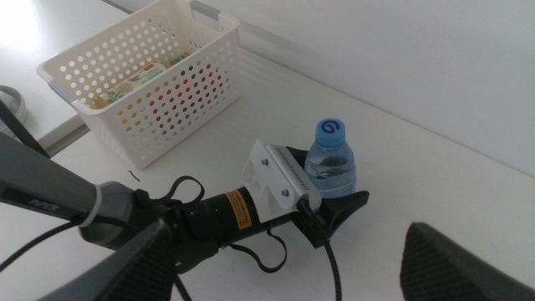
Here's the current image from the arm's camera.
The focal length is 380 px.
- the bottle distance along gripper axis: 11.6 in
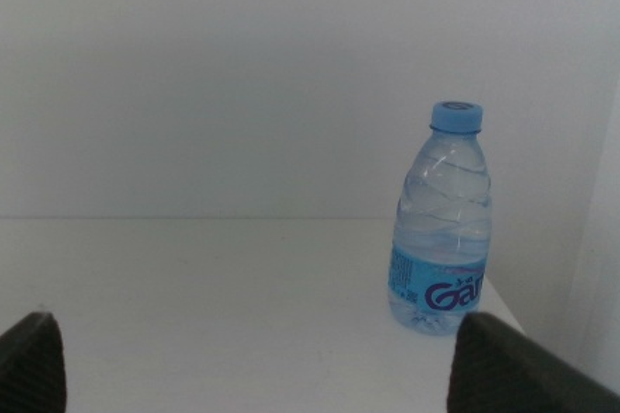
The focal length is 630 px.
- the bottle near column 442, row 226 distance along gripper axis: 11.9 in
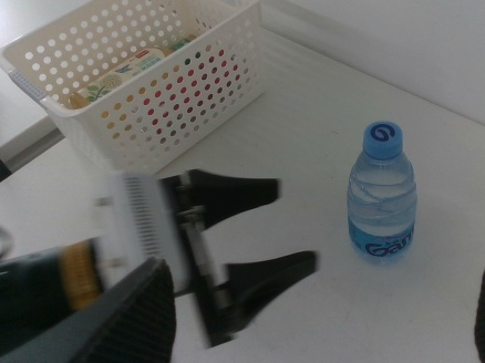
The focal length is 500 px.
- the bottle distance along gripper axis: 11.7 in
